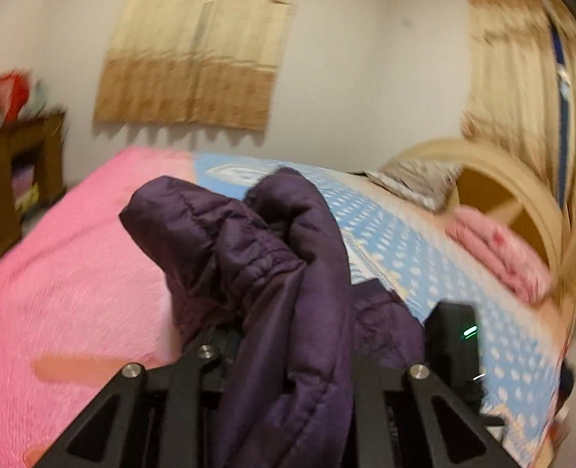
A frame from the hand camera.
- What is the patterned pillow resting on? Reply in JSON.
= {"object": "patterned pillow", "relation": "on", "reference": "bed"}
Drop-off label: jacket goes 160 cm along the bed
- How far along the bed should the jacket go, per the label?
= The label says 160 cm along the bed.
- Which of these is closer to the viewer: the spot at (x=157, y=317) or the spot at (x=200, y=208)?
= spot at (x=200, y=208)
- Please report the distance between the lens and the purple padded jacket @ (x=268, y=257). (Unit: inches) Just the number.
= 3.7
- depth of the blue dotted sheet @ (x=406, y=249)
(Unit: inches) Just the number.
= 27.0
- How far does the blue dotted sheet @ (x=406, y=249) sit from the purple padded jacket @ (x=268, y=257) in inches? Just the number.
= 27.4
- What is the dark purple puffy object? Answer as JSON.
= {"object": "padded jacket"}
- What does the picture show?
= A gripper holds a bunched-up dark purple garment in front of a bed in a room with curtained windows.
